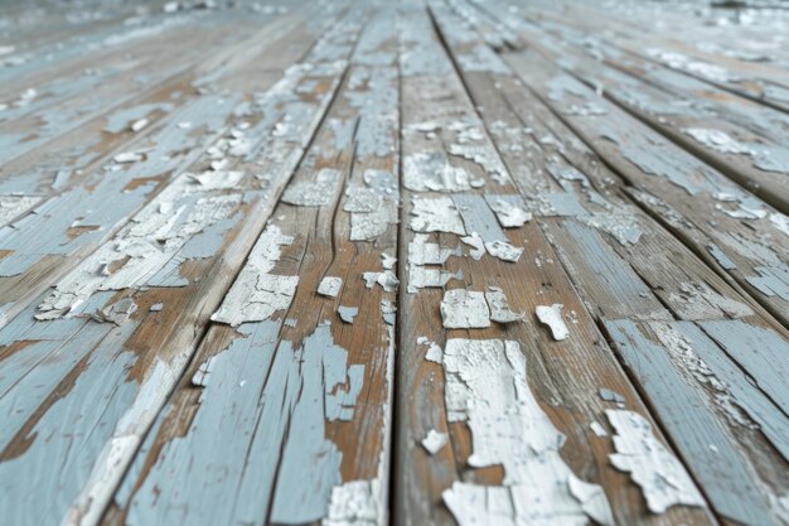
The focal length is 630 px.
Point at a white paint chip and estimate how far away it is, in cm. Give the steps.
Location: (650, 463)
Edge pixels: (608, 410), (685, 505)
Span in the image = sqrt((685 - 608)^2 + (505 - 410)^2) = 122 px
Physical span: about 5.3 cm
Distance from the camera = focal length * physical span / span in the image = 630 * 5.3 / 122 = 27.4 cm
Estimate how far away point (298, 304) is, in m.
0.369
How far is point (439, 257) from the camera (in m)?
0.408
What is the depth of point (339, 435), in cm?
28.8
